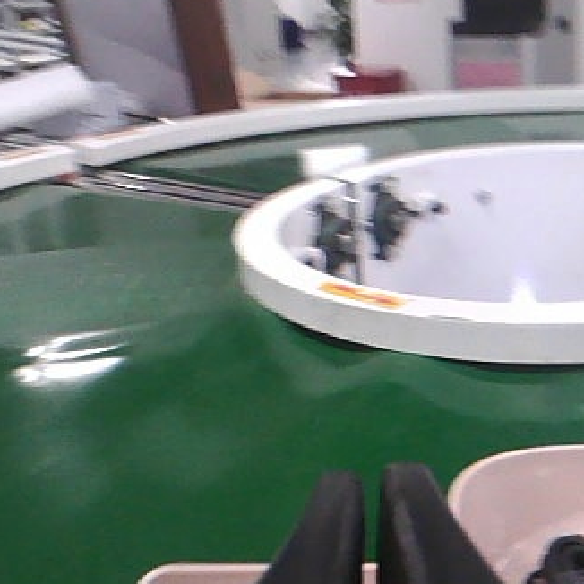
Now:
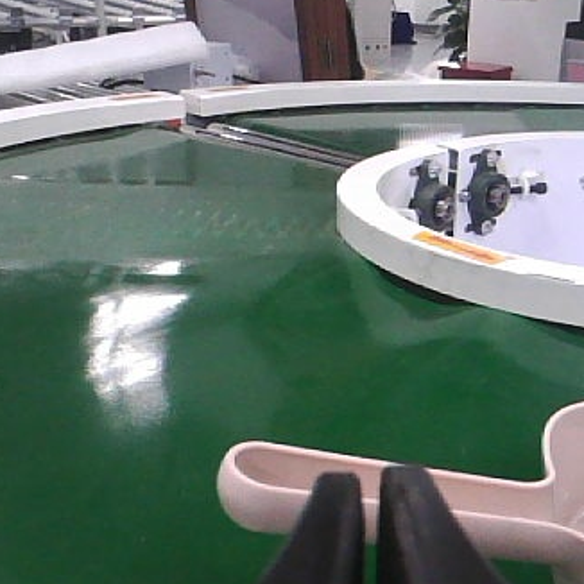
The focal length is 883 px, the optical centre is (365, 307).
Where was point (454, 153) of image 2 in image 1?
[351, 184]
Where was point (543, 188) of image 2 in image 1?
[442, 209]
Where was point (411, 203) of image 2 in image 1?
[314, 240]
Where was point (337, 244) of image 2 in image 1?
[243, 298]
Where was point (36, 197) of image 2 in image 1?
out of view
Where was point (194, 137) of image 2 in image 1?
[90, 189]
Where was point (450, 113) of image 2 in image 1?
[345, 135]
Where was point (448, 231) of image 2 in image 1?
[355, 265]
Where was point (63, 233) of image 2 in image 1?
out of view
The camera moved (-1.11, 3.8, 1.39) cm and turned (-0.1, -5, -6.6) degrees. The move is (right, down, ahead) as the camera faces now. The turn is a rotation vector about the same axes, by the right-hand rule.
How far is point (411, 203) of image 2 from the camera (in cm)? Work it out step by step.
Match in image 1: (314, 240)
Lens distortion: small
Corrected for the turn = (314, 240) rotated by (0.1, 5, 6.6) degrees = (399, 238)
Parallax in y = 238 − 203 = 35 px
Pixels from centre = 238 − 307 = -69 px
Depth = (focal length × move down − pixels from centre × move ahead) / parallax = (883 × 3.8 − (-69) × 1.39) / 35 = (3355.4 − (-95.91)) / 35 = 3451.31 / 35 = 98.6 cm
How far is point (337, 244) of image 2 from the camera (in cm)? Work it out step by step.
Match in image 1: (243, 298)
Lens distortion: small
Corrected for the turn = (243, 298) rotated by (0.1, 5, 6.6) degrees = (323, 287)
Parallax in y = 287 − 244 = 43 px
Pixels from centre = 287 − 307 = -20 px
Depth = (focal length × move down − pixels from centre × move ahead) / parallax = (883 × 3.8 − (-20) × 1.39) / 43 = (3355.4 − (-27.8)) / 43 = 3383.2 / 43 = 78.7 cm
